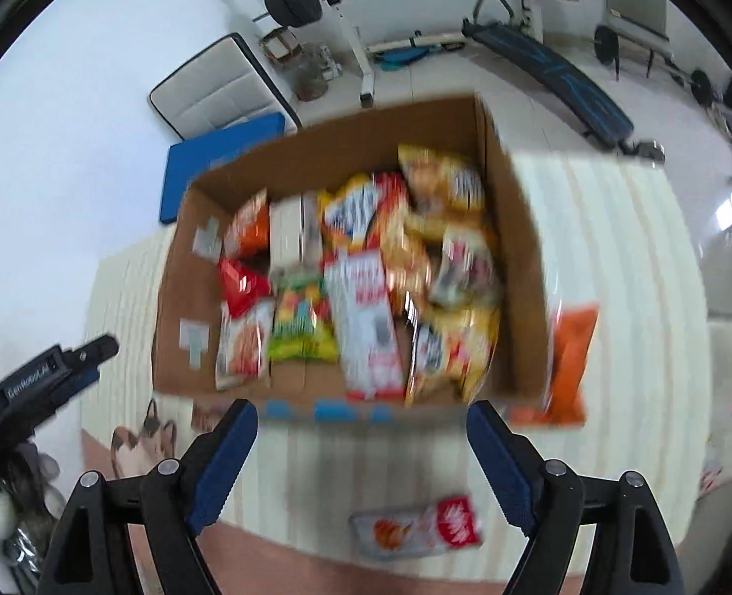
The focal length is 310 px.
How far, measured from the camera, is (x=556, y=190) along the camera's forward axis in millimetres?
266

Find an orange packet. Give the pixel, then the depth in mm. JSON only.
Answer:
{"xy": [575, 360], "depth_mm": 208}

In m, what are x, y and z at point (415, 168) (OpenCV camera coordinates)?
(0.046, -0.121, 0.269)

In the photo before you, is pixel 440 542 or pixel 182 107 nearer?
pixel 440 542

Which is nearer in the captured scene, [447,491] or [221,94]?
[447,491]

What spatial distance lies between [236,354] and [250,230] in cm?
13.9

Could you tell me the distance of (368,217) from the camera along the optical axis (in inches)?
10.55

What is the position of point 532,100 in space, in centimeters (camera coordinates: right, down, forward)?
(88.0, -106.4, 122.1)

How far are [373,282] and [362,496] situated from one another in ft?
0.637

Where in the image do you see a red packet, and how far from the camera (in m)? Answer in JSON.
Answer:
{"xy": [240, 284], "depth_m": 0.319}

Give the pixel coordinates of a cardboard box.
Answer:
[518, 259]

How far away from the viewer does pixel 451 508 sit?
0.215 metres

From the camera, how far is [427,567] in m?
0.200

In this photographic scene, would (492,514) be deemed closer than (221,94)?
Yes

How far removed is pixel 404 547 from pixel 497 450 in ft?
0.733

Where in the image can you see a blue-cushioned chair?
(222, 155)

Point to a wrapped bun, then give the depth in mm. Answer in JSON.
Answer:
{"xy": [467, 265], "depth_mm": 225}

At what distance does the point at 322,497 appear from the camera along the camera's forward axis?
0.825 ft

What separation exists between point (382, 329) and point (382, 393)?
0.168 feet

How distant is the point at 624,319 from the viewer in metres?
0.212

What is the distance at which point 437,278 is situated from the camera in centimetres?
23.5

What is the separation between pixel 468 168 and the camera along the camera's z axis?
0.264m
